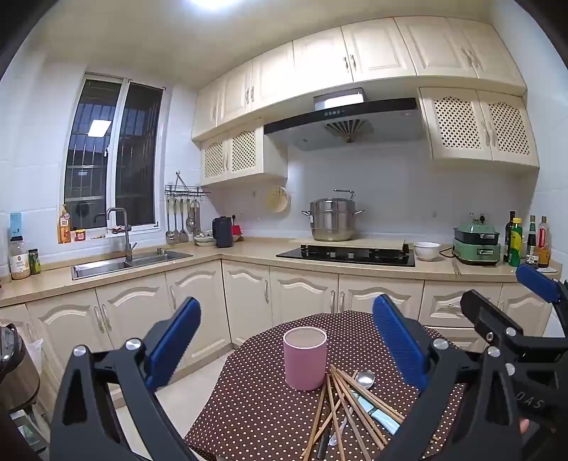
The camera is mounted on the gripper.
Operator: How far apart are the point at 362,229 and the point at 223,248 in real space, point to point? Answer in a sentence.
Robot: The 3D distance between the point at 362,229 and the point at 223,248 comes to 40.1 in.
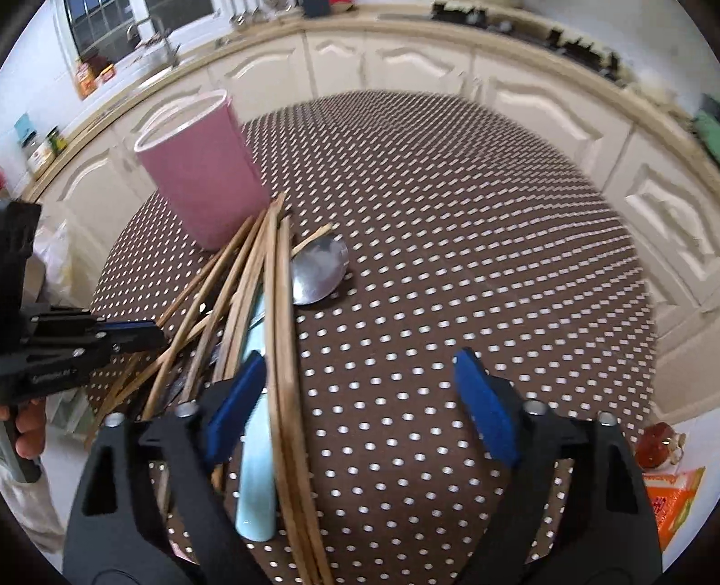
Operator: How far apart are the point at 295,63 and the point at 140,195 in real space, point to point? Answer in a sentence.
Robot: The 3D distance between the point at 295,63 and the point at 140,195 comes to 33.8 in.
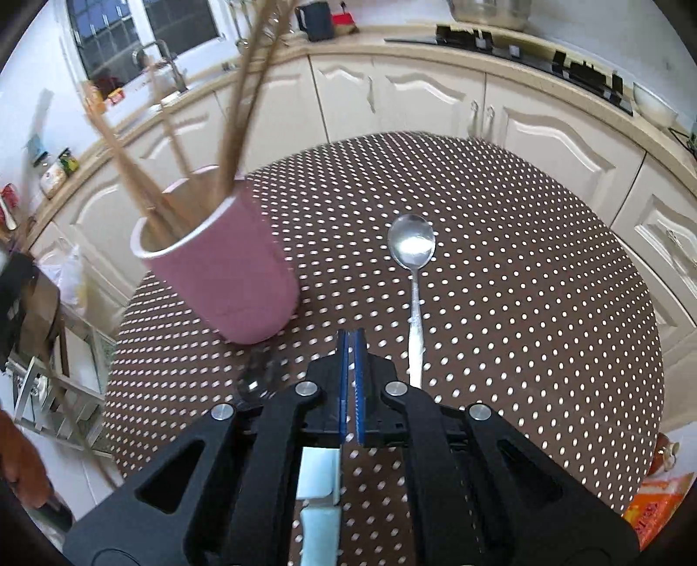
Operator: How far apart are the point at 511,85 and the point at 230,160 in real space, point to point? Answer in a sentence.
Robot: The 3D distance between the point at 511,85 and the point at 230,160 comes to 22.9 in.
